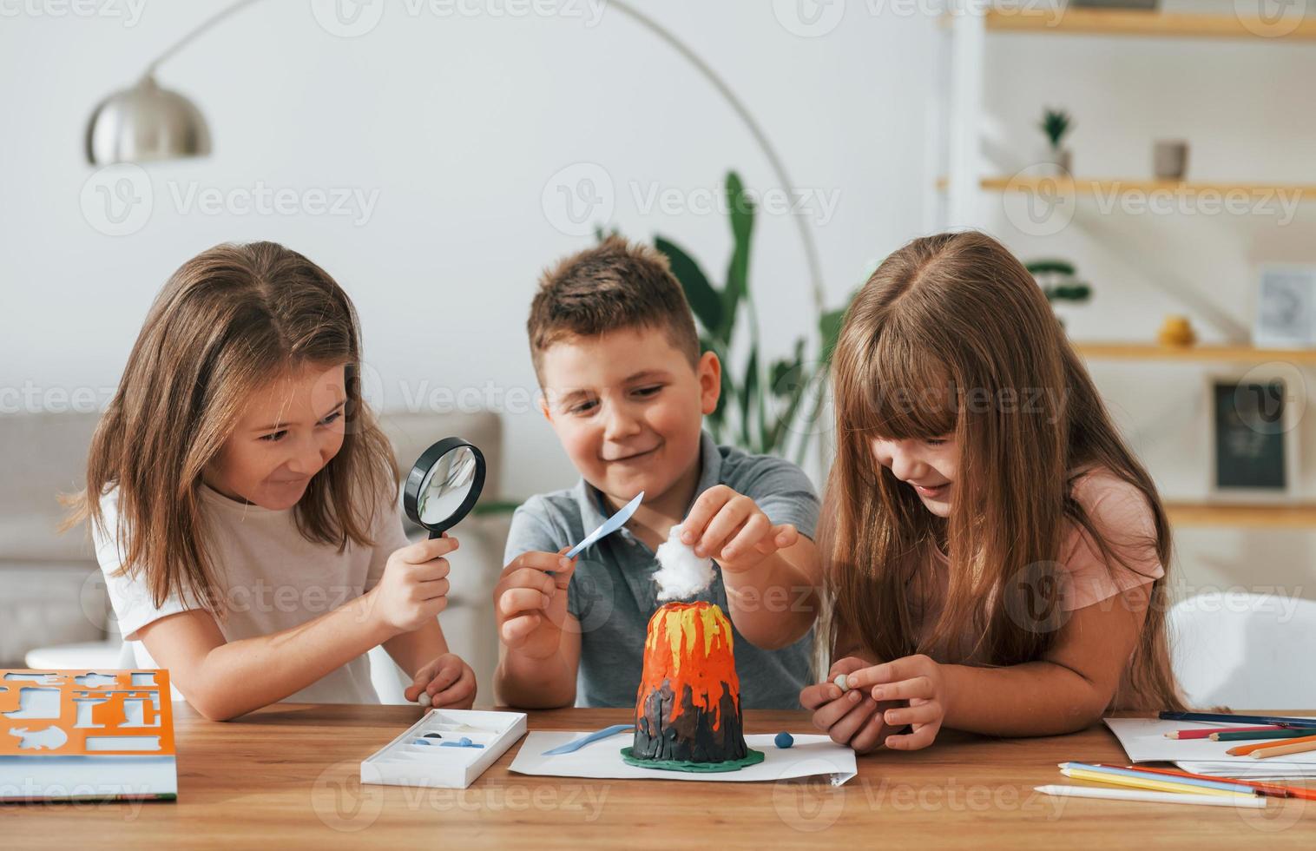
> How far from the camera would you say the yellow pencil at pixel column 1145, row 782 is?
Options: 1.33 m | 0.86 m
1.33 m
> Report the depth value at the red pencil at pixel column 1216, row 730.
Options: 2.51 m | 1.46 m
1.46 m
> What does the colored pencil at pixel column 1152, row 797 measure lengthwise?
Options: 0.37 m | 0.82 m | 0.17 m | 1.79 m
0.17 m
> Determine the physical width of the magnifying glass at pixel column 444, row 485.
Options: 0.16 m | 0.08 m
0.08 m
> Checking: how far is the magnifying glass at pixel column 444, row 485 from my camera right now?
Options: 0.67 m | 1.45 m
1.45 m
